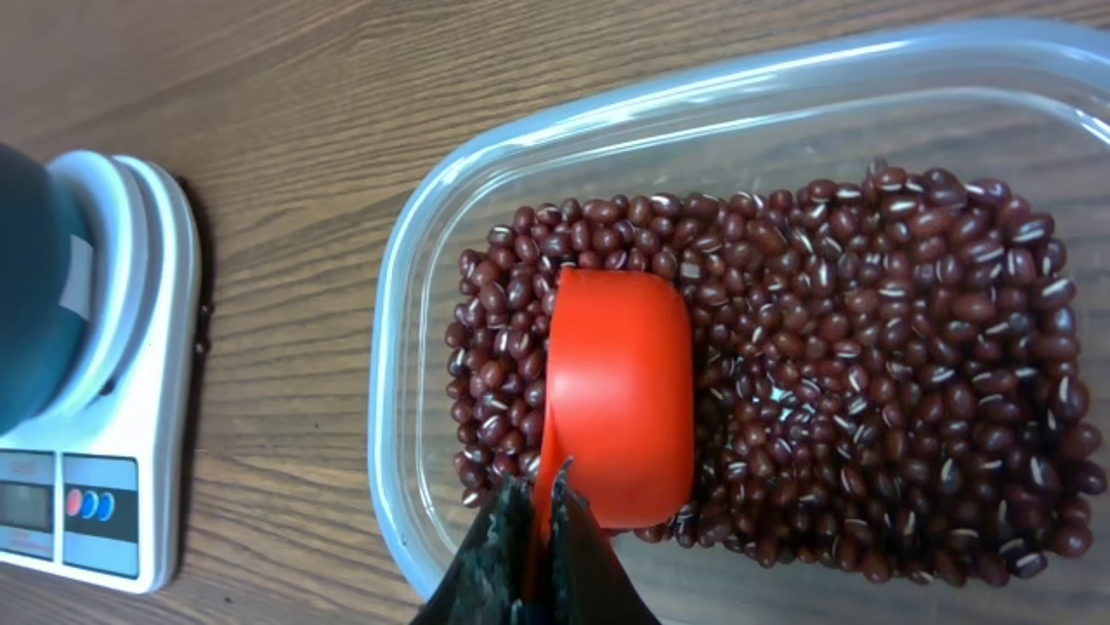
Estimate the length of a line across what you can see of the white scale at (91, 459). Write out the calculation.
Real span ≈ 21.0 cm
Edges: (81, 579), (117, 157)
Span in the image = √((117 - 81)² + (579 - 157)²) = 424 px
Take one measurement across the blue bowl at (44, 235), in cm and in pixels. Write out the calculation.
Real span ≈ 10.7 cm
Edges: (45, 171), (45, 401)
Span in the image = 401 - 171 = 230 px
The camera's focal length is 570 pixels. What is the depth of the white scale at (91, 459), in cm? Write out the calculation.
Depth = focal length × real span / span in the image = 570 × 21.0 / 424 = 28.2 cm
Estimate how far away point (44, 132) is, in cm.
40.9
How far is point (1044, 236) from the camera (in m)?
0.11
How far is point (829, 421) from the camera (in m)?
0.13
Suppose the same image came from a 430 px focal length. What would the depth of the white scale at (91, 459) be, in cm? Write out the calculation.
Depth = focal length × real span / span in the image = 430 × 21.0 / 424 = 21.3 cm
